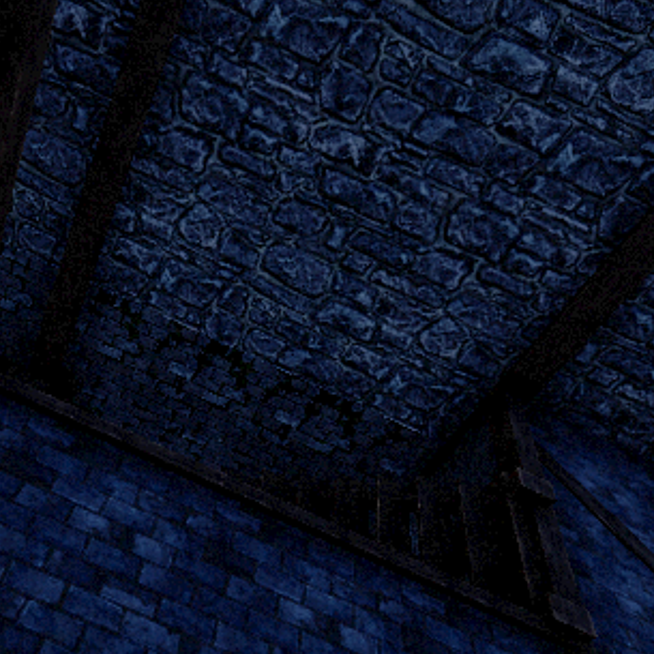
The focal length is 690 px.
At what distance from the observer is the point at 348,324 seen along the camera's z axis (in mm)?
8134

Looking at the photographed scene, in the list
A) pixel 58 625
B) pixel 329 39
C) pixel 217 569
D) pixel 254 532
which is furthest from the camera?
pixel 329 39

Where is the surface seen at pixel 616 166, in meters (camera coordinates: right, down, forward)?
(2.57, -1.47, 7.16)

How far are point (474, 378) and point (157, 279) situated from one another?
3.86m

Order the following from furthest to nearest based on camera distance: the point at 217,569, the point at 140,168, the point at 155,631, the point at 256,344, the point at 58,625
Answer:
the point at 256,344
the point at 140,168
the point at 217,569
the point at 155,631
the point at 58,625

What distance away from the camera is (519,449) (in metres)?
7.51

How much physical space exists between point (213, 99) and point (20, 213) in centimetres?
267

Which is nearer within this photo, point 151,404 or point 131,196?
point 131,196

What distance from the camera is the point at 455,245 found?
24.9ft

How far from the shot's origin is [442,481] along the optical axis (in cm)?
877

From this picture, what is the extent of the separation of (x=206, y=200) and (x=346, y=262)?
1.67 metres

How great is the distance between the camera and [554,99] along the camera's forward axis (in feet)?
22.5

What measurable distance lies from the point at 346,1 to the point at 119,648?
5.63 m

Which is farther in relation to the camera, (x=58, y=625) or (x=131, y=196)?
(x=131, y=196)

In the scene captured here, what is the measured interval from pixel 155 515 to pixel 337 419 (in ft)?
14.7

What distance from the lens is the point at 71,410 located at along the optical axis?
4.78 metres

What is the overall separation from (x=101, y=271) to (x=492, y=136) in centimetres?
441

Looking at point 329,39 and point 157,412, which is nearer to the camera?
point 329,39

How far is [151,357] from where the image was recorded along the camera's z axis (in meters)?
8.48

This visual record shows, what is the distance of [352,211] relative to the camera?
24.4 ft

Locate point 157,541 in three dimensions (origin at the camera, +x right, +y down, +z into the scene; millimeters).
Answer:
(-1143, 1435, 4390)

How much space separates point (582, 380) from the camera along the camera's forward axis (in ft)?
27.5

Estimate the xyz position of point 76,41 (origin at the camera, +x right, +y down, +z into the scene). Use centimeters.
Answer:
(-253, -285, 659)
